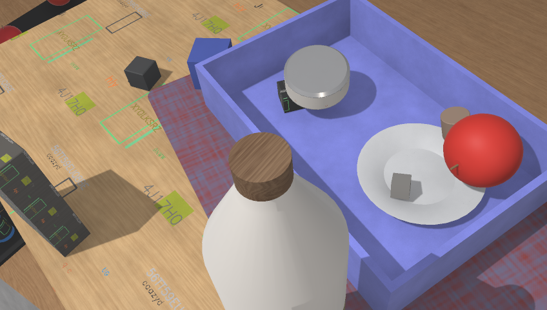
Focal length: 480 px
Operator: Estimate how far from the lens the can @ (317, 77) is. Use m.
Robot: 0.612 m.
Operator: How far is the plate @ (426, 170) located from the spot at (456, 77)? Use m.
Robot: 0.122 m.
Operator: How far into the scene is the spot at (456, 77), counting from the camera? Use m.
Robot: 0.595 m.
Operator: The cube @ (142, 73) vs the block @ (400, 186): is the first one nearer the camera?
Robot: No.
